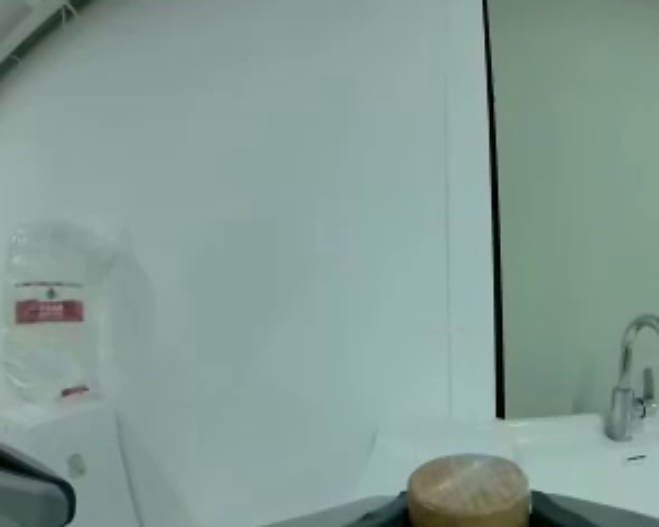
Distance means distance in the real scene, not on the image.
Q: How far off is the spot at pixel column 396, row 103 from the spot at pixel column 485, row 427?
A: About 75.1 centimetres
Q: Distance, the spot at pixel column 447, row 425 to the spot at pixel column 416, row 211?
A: About 45.9 centimetres
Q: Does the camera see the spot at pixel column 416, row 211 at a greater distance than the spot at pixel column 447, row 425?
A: Yes
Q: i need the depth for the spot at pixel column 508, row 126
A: About 81.6 centimetres
